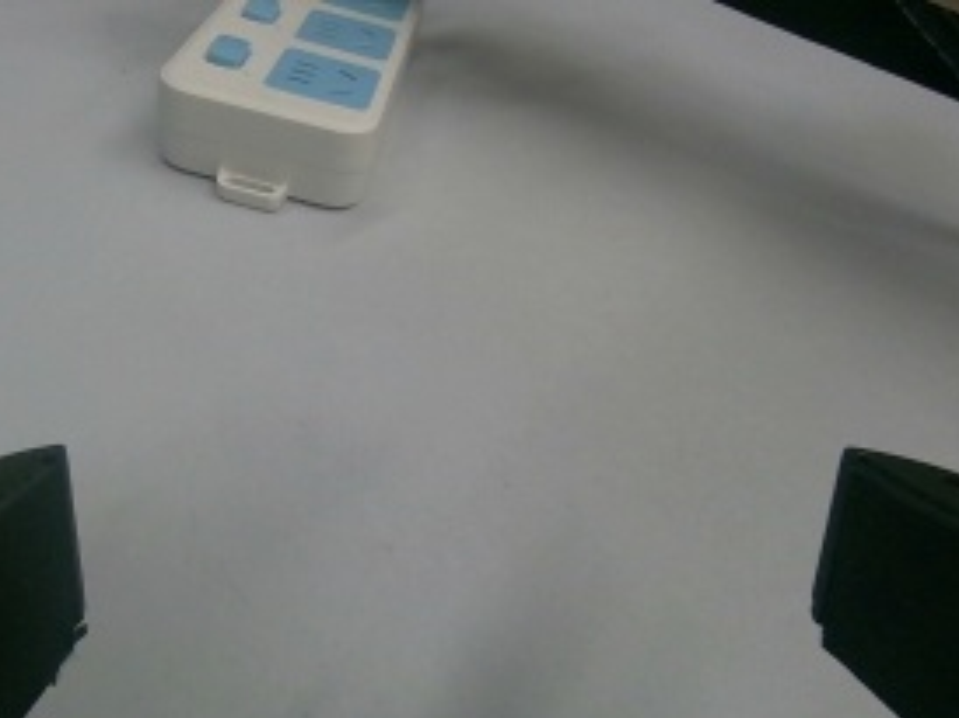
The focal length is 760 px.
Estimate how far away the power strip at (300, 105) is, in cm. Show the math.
Physical size ≈ 7.4 cm
Endpoints: (159, 105), (390, 105)
Size in the image = 390 − 159 = 231 px
Depth = focal length × physical size / size in the image = 760 × 7.4 / 231 = 24.3 cm
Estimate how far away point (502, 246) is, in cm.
26.2
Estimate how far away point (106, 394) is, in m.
0.185
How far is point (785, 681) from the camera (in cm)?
16.9
